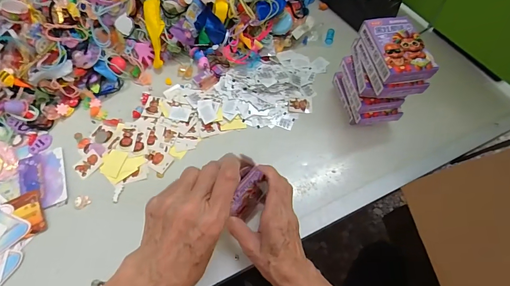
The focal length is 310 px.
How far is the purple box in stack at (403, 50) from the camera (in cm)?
39.4
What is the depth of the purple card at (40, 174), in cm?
44.4
